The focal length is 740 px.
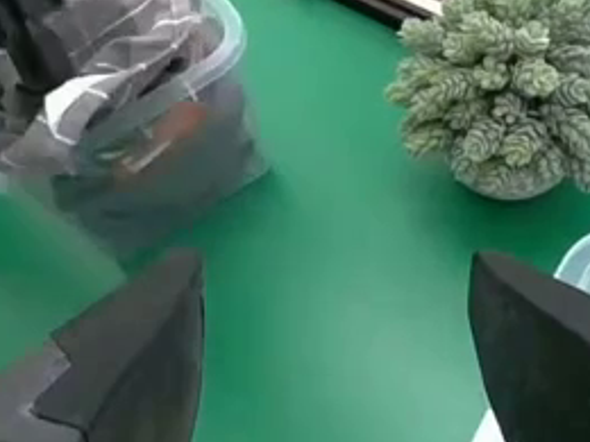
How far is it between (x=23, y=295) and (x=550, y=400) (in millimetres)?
545

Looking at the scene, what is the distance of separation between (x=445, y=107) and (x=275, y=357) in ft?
0.65

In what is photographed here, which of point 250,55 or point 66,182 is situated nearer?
point 66,182

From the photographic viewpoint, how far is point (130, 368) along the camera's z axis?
0.07m

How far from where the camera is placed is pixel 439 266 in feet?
1.64

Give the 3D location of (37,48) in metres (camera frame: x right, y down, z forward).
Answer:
(-0.138, -0.092, 0.381)

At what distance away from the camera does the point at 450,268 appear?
19.56 inches

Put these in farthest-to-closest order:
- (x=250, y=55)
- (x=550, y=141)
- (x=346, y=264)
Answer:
(x=250, y=55) → (x=346, y=264) → (x=550, y=141)

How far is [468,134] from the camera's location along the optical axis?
0.42 metres

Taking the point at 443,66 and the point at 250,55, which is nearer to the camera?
the point at 443,66

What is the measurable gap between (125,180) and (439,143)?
0.658ft

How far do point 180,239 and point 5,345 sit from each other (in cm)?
15.2

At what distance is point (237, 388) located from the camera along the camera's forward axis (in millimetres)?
492

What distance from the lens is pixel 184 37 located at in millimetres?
435

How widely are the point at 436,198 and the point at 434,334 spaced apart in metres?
0.10

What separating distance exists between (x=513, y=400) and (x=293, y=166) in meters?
0.48

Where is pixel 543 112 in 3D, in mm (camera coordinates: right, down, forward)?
(138, -61, 412)

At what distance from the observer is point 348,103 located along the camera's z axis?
0.59m

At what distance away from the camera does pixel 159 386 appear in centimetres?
7.8

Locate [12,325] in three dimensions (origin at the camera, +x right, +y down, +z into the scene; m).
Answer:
(-0.215, 0.079, 0.560)

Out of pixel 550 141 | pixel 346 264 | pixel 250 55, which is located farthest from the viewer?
pixel 250 55

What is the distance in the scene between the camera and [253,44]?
0.65 metres
